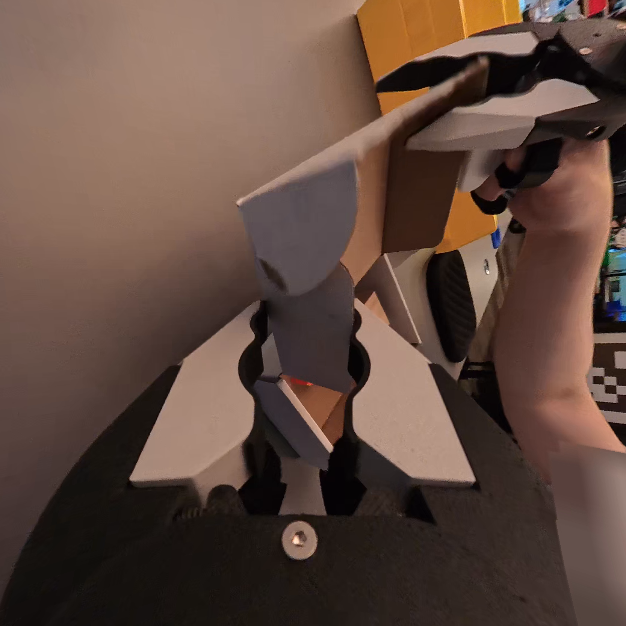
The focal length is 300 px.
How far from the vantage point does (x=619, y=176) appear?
1.53 m

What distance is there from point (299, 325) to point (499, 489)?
0.08 meters

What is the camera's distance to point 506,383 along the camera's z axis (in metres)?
0.39

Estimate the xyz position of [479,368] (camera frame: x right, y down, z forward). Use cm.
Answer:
(131.0, 44.9, 238.2)

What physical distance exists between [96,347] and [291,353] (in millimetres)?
105

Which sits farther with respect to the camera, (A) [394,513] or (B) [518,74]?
(B) [518,74]

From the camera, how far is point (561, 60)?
198 mm

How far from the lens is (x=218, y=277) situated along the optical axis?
211 millimetres

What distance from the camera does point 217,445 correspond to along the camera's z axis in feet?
0.22

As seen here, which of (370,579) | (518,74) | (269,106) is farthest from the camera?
(269,106)

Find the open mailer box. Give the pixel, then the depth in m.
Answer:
(299, 242), 0.092 m

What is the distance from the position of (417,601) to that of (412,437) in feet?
0.11

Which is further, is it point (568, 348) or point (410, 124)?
point (568, 348)

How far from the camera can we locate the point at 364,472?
70 millimetres

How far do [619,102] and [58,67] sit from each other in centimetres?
29.4

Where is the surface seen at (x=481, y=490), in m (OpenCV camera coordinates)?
(0.034, 0.036, 0.059)

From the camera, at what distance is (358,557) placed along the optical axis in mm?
46

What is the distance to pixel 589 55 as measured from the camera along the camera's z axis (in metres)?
0.19
